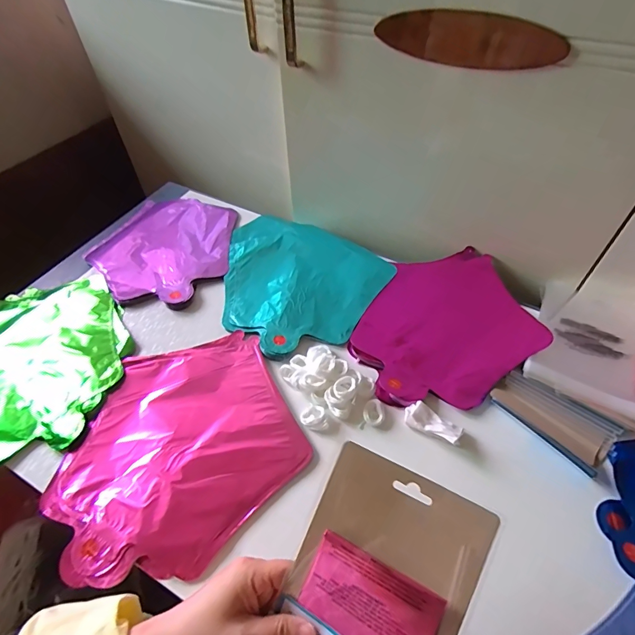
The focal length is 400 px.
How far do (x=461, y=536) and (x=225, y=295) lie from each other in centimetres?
41.9

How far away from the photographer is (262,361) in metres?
0.50

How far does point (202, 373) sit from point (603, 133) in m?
0.66

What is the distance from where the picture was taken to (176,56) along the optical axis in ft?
3.48

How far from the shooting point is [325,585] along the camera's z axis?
28.5 cm

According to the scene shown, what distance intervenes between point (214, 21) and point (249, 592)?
1305 mm

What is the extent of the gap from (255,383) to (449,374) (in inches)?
8.97

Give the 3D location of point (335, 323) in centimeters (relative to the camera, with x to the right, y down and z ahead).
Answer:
(2.3, 0.8, 53.5)

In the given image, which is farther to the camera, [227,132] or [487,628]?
[227,132]

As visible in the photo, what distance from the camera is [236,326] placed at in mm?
536

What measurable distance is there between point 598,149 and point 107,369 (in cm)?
74.8

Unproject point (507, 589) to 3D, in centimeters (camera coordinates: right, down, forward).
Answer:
(16.7, 23.9, 35.6)

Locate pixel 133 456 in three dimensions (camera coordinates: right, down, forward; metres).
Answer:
(-0.193, 0.146, 0.426)

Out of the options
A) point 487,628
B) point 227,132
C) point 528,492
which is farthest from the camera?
point 227,132

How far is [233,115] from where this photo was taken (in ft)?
4.05

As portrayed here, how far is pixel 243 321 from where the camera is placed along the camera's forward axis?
538 mm

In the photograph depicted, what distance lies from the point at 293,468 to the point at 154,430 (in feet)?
0.53

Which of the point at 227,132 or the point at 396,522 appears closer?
the point at 396,522

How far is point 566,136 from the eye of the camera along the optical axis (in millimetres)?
612

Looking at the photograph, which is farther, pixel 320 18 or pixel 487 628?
pixel 320 18

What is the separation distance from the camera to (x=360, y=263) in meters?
0.60

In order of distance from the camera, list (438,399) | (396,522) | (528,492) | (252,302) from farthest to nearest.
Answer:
(252,302)
(438,399)
(528,492)
(396,522)

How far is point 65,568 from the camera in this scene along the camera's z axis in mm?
367
